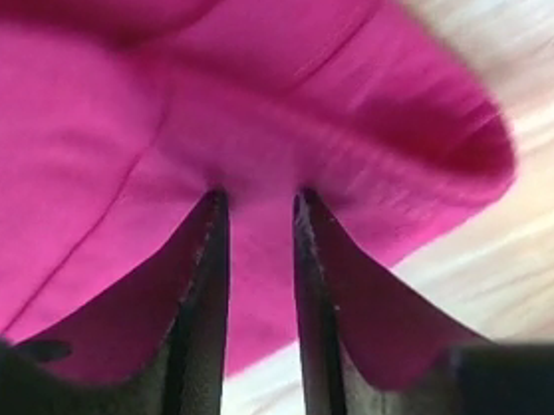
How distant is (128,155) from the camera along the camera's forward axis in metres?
0.152

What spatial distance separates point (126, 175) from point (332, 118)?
44 millimetres

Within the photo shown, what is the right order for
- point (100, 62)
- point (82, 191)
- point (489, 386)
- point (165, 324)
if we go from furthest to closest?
point (82, 191) > point (100, 62) > point (165, 324) > point (489, 386)

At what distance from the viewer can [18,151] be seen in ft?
0.494

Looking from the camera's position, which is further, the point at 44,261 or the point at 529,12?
the point at 44,261

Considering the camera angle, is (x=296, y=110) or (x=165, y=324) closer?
(x=165, y=324)

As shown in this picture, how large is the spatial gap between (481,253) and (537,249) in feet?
0.045

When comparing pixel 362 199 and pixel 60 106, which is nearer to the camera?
pixel 60 106

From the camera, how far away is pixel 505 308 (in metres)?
0.208

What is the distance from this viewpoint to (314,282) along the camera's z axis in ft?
0.353

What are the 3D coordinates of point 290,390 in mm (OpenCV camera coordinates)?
(4, 53, 233)

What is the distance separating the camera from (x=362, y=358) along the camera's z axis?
0.077 metres

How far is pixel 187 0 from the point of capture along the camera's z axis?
130 millimetres

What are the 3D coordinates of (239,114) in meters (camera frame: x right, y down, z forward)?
(-0.007, -0.018, 0.144)

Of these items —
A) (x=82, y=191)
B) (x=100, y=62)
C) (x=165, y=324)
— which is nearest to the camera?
(x=165, y=324)

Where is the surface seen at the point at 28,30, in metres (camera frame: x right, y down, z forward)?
(-0.043, -0.030, 0.128)

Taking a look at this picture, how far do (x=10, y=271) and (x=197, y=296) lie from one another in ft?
0.311

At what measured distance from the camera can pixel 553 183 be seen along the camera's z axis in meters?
0.173

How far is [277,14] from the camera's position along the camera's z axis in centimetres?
13.1

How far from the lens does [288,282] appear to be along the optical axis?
0.605ft

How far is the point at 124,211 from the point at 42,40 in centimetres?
4.7

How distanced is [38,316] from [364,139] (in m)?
0.096

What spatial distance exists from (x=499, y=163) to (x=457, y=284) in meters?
0.048
